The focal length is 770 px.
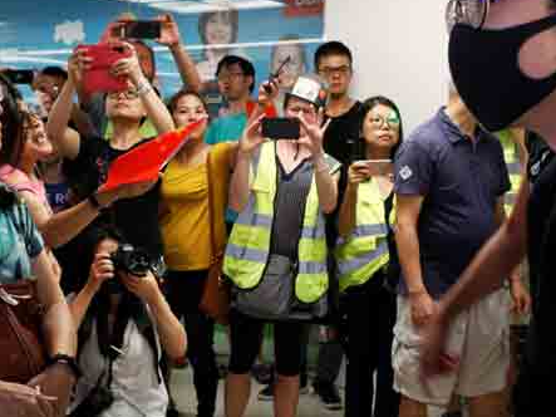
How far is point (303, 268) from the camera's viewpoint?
3.46 meters

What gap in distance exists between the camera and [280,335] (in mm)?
3478

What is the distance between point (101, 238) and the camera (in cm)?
283

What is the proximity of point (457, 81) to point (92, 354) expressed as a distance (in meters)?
1.99

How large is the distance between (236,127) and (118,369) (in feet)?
7.35

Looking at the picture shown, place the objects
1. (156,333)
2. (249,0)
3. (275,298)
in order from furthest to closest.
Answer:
(249,0), (275,298), (156,333)

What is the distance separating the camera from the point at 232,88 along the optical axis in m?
5.23

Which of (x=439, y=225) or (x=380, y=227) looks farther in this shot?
(x=380, y=227)

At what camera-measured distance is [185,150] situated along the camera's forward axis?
3.72 m

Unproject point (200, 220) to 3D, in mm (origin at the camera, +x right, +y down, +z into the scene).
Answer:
(-355, 57, 3671)

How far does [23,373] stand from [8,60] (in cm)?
726

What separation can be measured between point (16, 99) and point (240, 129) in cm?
247

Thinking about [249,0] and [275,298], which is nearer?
[275,298]

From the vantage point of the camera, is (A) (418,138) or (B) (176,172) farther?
(B) (176,172)

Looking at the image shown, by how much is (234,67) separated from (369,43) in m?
0.97

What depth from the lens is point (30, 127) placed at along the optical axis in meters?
3.11

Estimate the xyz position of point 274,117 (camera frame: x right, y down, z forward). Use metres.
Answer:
(-0.01, -0.40, 3.45)

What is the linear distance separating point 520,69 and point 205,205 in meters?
2.77

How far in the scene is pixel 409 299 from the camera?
292 centimetres

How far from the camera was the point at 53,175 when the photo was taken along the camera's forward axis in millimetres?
3543

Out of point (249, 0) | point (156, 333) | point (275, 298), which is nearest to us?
point (156, 333)

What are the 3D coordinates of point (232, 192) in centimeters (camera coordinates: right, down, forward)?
(-20, -7, 356)

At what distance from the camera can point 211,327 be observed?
3.93 meters
